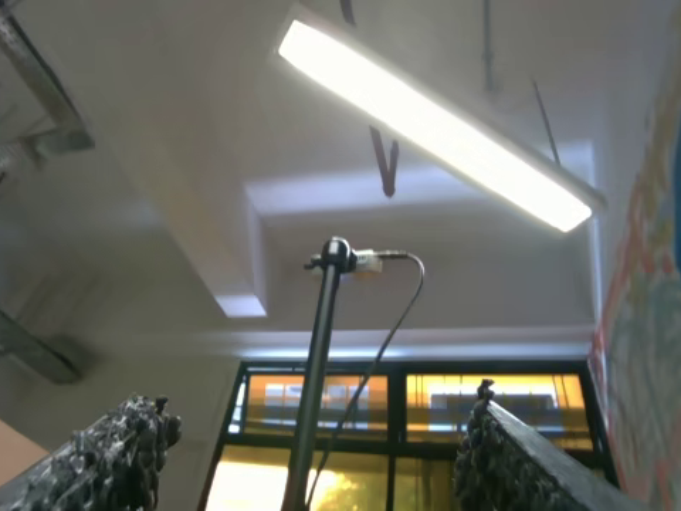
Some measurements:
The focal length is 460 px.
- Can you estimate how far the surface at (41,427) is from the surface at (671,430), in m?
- about 4.1 m
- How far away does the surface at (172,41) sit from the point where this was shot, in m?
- about 2.1 m
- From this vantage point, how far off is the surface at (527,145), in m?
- about 1.5 m
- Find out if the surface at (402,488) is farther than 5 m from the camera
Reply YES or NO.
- NO
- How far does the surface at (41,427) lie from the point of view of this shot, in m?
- about 3.5 m
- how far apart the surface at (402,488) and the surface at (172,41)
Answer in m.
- about 2.8 m
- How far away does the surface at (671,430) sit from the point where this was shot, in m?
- about 1.7 m
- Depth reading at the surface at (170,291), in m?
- about 3.6 m
